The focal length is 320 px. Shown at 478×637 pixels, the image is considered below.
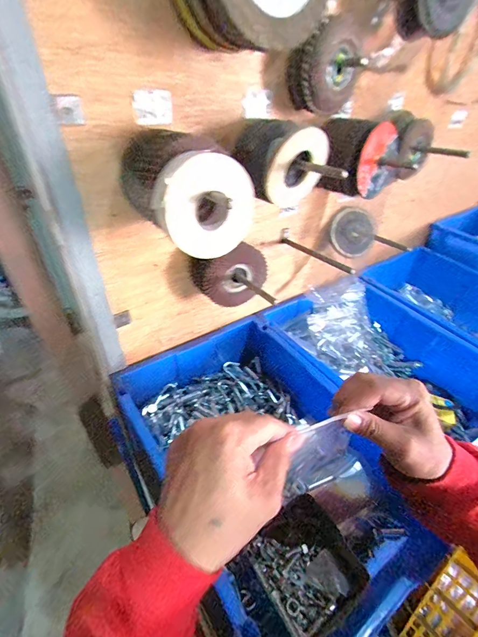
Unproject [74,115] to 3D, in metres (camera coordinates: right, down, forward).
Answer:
(-0.160, -0.197, 0.308)

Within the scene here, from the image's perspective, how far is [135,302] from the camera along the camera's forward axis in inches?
18.28

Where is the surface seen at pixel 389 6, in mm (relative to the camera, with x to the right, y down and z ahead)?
(194, -402, 408)

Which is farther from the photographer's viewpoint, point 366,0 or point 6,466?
point 6,466

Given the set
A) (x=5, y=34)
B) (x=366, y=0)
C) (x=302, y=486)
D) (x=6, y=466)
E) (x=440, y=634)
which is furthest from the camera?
(x=6, y=466)

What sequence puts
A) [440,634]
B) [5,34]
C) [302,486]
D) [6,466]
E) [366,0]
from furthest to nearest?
[6,466], [440,634], [366,0], [302,486], [5,34]

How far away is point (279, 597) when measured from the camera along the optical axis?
360 mm

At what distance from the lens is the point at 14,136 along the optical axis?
292 mm

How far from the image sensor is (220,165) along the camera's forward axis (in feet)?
0.98

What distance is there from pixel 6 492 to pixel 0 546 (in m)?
0.22

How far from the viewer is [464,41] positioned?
0.60m

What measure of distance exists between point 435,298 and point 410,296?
0.06 m

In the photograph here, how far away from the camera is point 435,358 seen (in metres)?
0.66

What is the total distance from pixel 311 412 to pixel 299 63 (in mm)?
499

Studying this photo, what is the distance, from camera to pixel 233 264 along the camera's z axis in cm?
45.6

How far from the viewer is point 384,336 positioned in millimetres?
711

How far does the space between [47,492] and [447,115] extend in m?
2.04

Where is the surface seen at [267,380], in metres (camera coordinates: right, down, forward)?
(0.058, 0.124, 0.638)

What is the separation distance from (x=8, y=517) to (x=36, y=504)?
11.6 cm

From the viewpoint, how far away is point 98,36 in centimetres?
28.7

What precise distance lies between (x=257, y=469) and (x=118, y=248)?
0.32 metres

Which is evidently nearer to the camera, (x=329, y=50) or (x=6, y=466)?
(x=329, y=50)

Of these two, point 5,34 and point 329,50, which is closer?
point 5,34
